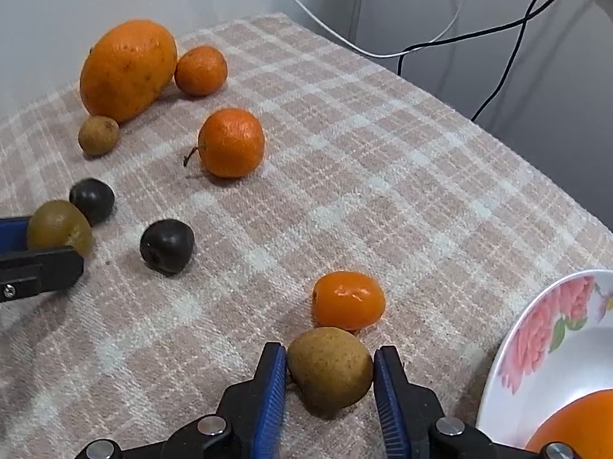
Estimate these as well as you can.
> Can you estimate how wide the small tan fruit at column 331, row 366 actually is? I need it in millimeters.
26mm.
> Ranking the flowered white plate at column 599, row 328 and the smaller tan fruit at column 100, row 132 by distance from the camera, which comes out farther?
The smaller tan fruit.
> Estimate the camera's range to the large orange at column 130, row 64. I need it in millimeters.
174mm.
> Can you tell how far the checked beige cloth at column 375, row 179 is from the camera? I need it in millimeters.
201mm.
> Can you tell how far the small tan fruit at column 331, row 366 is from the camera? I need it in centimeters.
11.3cm.
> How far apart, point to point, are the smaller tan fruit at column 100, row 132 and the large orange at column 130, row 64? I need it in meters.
0.045m.
